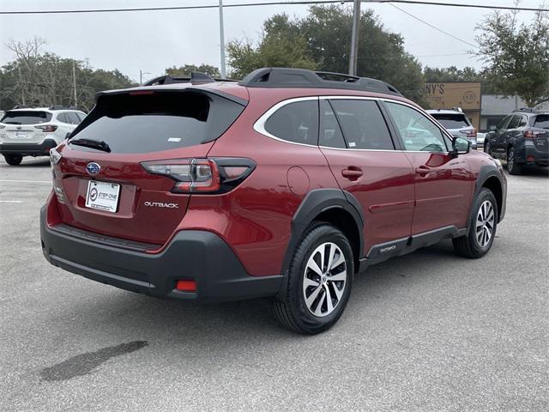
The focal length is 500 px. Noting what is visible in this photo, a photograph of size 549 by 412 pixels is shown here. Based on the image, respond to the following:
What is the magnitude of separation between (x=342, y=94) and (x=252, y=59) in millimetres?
25799

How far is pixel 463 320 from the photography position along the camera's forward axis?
12.3 feet

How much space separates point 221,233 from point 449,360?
5.35ft

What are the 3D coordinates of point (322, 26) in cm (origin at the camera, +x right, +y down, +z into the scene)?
(458, -1699, 4738)

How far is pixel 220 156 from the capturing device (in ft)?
9.43

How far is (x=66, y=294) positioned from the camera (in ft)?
14.1

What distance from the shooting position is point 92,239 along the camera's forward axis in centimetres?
321

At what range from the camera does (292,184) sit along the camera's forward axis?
3.17 metres

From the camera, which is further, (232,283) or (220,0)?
(220,0)

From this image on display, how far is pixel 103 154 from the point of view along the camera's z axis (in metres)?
3.21

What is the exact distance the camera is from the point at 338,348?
3289 millimetres

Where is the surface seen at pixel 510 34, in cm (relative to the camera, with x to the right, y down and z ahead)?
(1084, -785, 2298)

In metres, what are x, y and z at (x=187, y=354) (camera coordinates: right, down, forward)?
(-0.56, 0.95, 3.21)

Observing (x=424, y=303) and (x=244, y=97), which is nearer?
(x=244, y=97)

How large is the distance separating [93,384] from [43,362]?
0.48 meters

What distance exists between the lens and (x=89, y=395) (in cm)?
271

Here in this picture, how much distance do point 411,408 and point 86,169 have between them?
2.42m

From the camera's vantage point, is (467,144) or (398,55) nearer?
(467,144)

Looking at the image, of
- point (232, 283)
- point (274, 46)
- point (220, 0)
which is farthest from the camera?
point (274, 46)

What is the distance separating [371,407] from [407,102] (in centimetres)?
296

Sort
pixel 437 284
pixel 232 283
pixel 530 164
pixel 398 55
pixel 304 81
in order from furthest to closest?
pixel 398 55 → pixel 530 164 → pixel 437 284 → pixel 304 81 → pixel 232 283

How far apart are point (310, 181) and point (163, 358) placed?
146 cm

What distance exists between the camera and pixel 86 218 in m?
3.31
